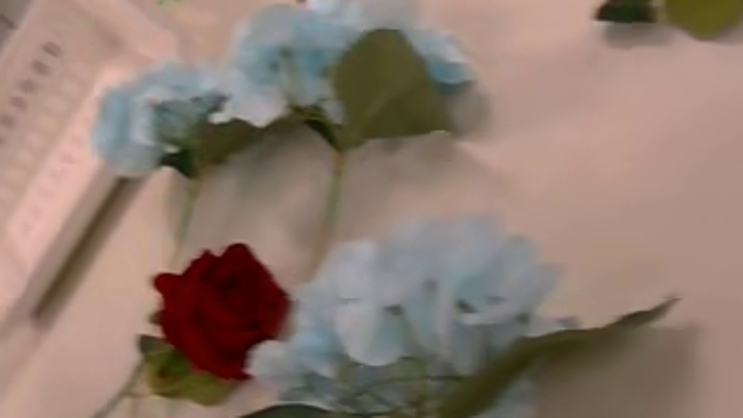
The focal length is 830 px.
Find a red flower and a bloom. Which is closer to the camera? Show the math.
Red flower: pixel (215, 314), depth ~ 50.4 cm
Bloom: pixel (135, 127), depth ~ 59.8 cm
Depths: 50.4 < 59.8
Closer to the camera: red flower
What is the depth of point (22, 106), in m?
0.97
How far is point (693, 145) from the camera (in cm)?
37.8
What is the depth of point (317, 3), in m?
0.51
